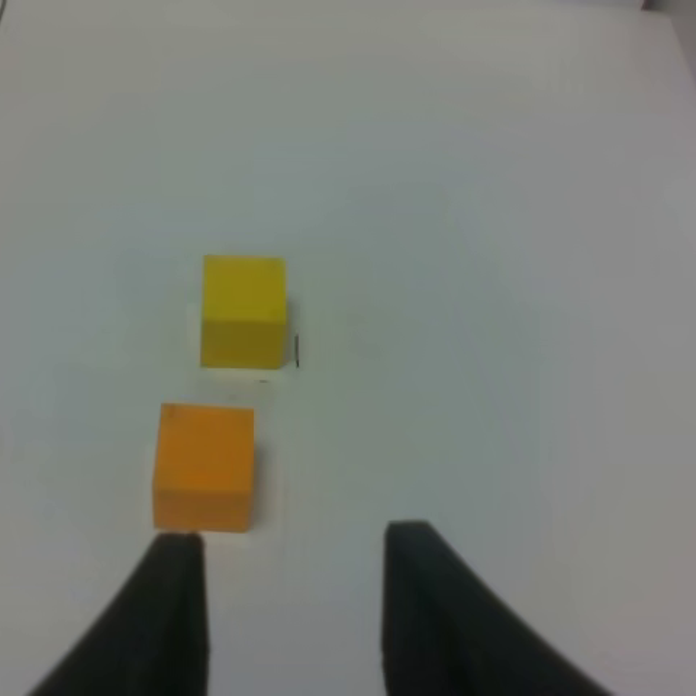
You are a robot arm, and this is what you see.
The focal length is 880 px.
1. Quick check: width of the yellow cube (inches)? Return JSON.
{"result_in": 1.5}
